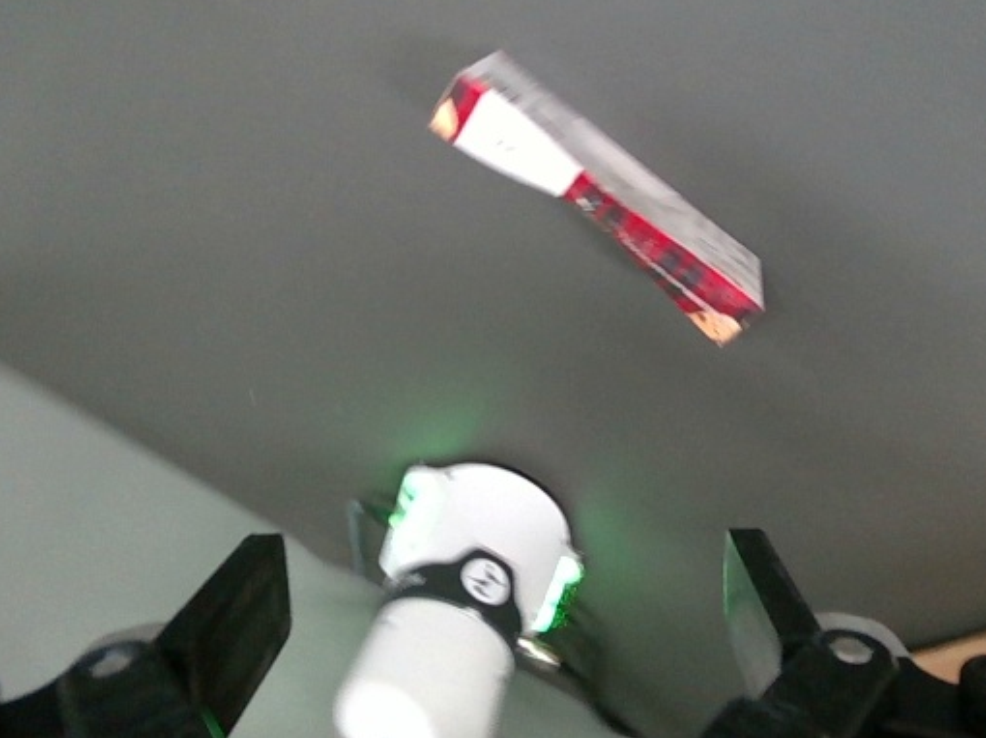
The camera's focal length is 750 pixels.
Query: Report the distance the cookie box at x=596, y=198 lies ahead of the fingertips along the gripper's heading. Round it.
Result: 31 centimetres.
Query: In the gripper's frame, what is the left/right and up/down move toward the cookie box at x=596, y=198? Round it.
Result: Right 4 centimetres; up 6 centimetres.
